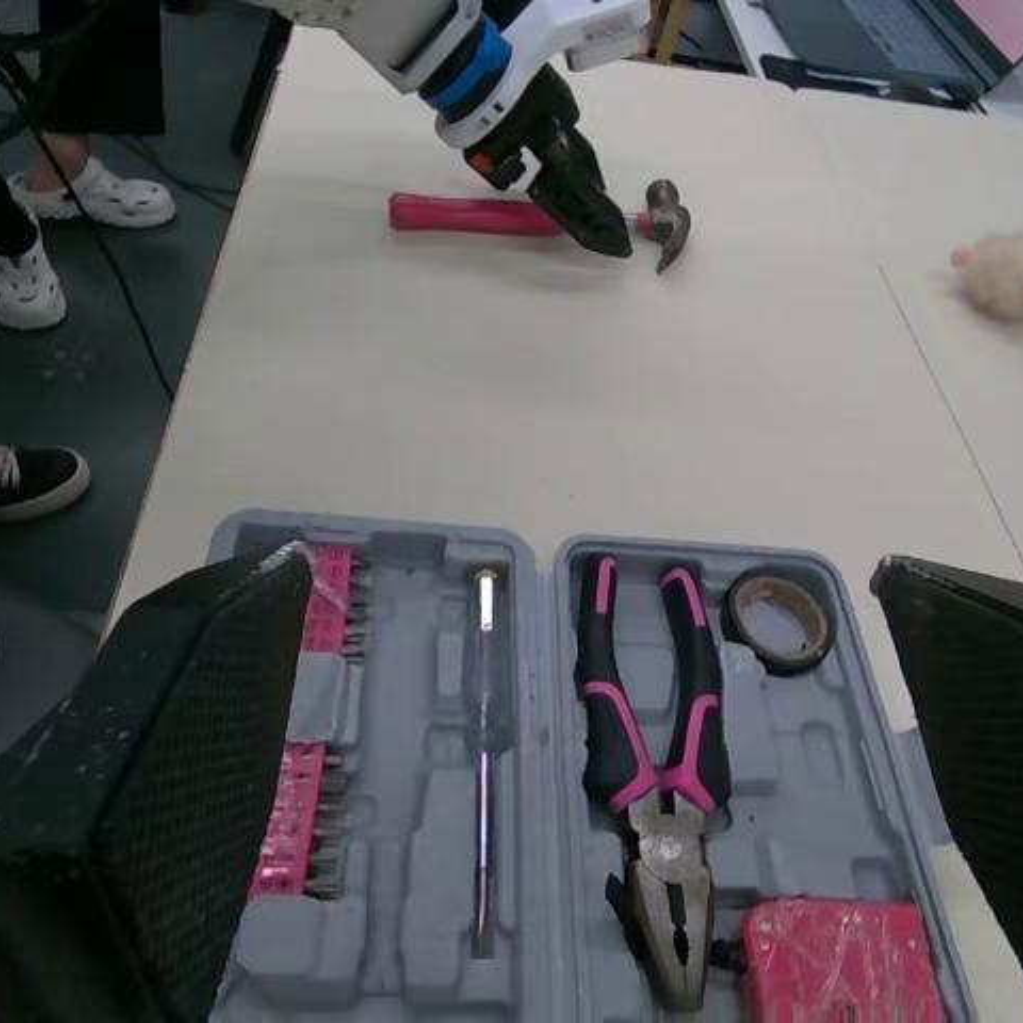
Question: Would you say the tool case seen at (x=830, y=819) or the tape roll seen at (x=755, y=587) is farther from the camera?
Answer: the tape roll

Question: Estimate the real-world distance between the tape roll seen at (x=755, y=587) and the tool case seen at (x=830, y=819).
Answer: approx. 9.0 cm

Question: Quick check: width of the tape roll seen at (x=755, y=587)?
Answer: approx. 4.3 cm

